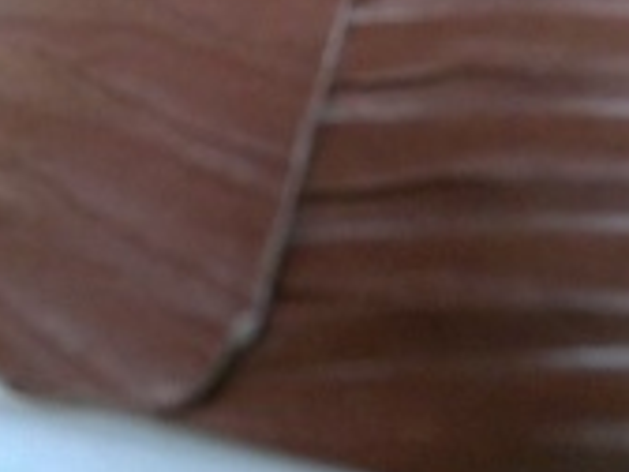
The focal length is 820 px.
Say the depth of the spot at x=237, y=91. Approx. 63 mm.
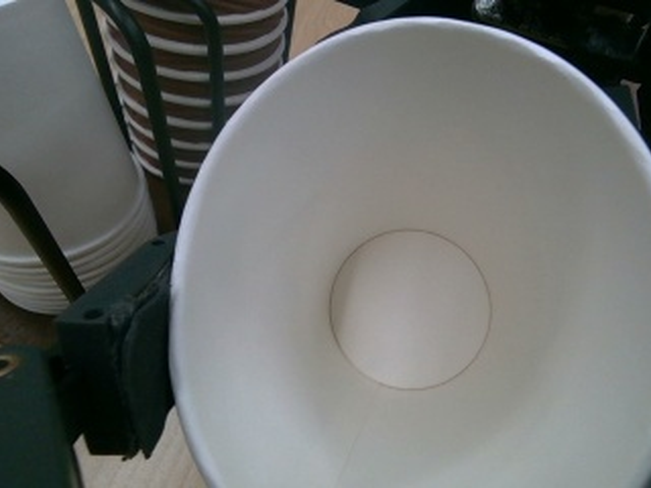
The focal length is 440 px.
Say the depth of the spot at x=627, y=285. Approx. 70 mm.
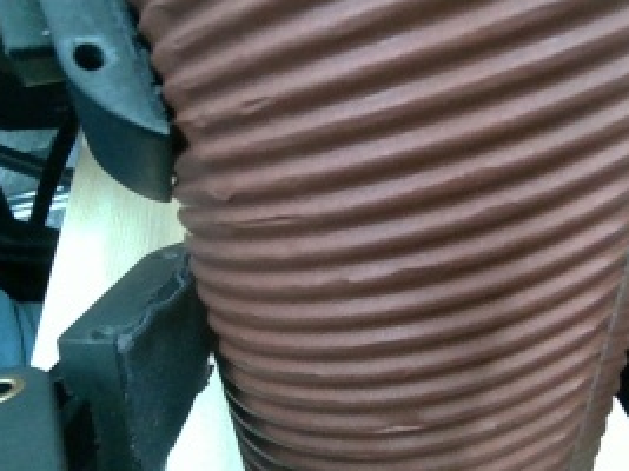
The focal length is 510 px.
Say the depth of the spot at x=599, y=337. Approx. 58 mm.
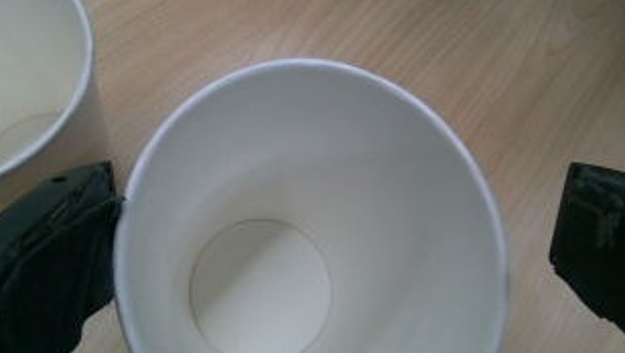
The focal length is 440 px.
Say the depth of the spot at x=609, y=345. Approx. 224 mm.
